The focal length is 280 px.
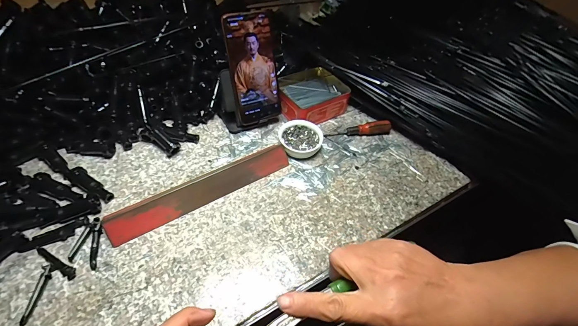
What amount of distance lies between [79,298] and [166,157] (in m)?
0.21

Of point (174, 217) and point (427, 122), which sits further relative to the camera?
point (427, 122)

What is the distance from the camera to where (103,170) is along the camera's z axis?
0.42 m

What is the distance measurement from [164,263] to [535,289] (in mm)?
369

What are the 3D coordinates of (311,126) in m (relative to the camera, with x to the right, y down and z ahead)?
(0.038, -0.063, 0.487)

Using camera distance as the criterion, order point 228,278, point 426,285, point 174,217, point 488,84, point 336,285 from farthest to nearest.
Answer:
point 488,84
point 174,217
point 228,278
point 336,285
point 426,285

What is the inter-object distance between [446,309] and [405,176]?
11.10 inches

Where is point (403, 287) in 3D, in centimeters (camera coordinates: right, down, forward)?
(8.4, 9.1, 20.7)

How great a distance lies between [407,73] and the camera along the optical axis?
510 mm

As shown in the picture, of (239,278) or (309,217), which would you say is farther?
(309,217)

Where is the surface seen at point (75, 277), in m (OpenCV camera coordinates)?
(-0.241, 0.129, 0.319)

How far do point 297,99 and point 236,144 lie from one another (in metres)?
0.15

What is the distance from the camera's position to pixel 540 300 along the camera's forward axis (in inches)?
9.03

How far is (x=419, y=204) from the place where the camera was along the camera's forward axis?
43.1 cm

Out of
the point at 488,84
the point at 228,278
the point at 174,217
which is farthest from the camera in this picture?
the point at 488,84

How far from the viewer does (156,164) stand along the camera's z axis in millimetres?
434

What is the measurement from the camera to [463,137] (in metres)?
0.46

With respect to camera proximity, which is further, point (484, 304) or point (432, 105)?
point (432, 105)

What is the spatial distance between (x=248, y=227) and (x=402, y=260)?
211mm

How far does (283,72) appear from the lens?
21.58 inches

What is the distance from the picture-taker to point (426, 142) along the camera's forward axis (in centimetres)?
49.7

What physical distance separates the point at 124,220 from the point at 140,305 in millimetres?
103

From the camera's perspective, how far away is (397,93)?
0.50 m
